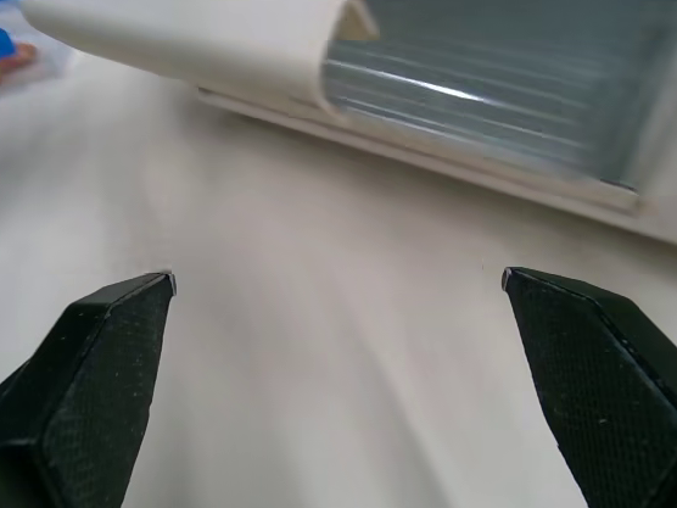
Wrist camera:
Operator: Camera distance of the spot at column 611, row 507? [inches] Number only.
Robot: 2.7
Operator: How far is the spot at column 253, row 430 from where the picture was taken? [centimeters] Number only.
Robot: 18.2
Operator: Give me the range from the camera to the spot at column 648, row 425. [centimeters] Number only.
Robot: 6.3
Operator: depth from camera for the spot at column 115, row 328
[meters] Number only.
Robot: 0.072
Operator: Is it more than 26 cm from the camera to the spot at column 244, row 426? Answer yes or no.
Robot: no
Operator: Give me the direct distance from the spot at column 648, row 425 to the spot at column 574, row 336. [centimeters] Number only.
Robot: 1.8
